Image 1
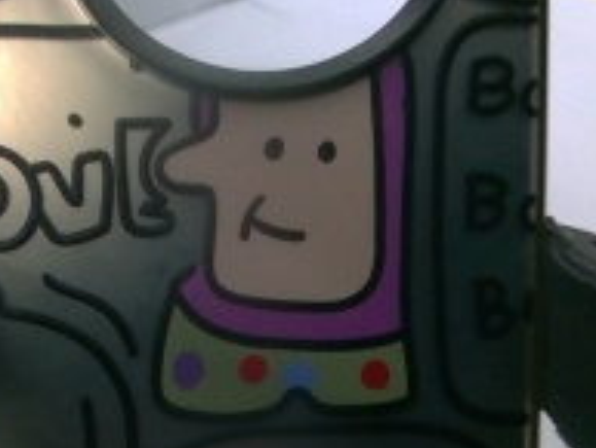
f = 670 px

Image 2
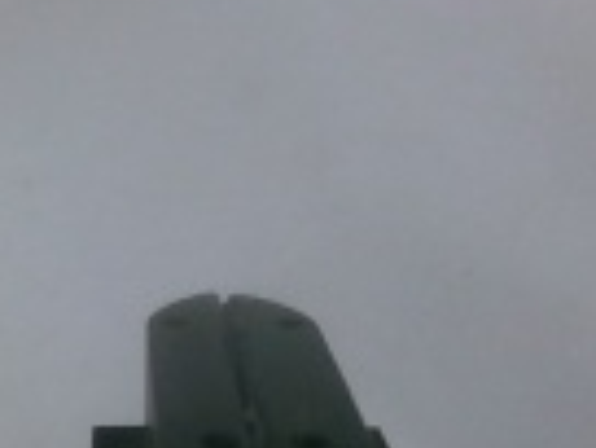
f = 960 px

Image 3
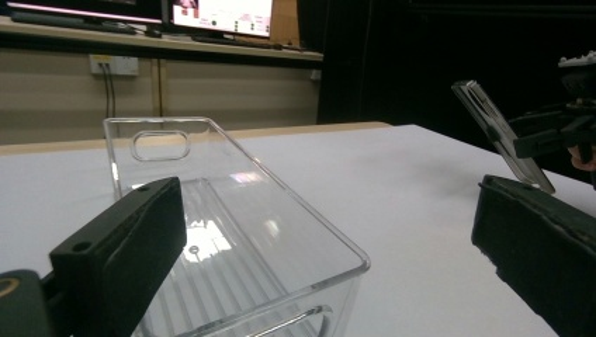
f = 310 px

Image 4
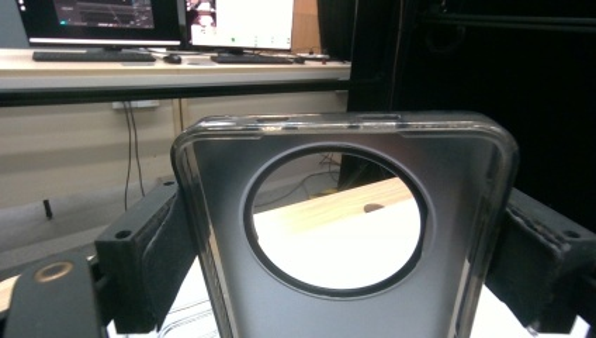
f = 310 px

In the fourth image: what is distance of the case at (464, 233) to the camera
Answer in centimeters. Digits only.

7.7

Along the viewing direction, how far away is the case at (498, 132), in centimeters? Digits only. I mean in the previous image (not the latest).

34.8

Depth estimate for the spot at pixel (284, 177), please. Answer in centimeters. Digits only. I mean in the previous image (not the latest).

39.2

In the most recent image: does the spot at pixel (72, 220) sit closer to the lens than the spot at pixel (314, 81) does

nope

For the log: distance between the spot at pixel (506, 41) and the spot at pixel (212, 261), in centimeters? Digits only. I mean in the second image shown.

6.9

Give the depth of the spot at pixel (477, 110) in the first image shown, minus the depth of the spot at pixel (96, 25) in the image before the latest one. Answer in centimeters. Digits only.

-133.2

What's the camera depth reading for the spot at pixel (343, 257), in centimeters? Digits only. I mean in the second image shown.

17.0

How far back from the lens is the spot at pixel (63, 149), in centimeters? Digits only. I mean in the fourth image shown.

116.0

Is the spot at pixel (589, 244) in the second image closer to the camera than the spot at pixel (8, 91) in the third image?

yep

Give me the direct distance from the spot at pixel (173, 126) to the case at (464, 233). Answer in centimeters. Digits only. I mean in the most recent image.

145.7

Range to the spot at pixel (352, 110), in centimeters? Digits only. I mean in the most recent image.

148.3

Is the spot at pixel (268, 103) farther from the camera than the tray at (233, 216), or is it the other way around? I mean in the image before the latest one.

spot at pixel (268, 103)

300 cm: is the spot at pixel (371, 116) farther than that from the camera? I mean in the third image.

nope

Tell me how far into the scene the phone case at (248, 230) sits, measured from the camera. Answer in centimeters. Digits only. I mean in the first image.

7.5

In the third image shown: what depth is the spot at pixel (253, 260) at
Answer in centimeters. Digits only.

24.0

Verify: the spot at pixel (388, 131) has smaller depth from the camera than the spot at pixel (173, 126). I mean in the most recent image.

yep

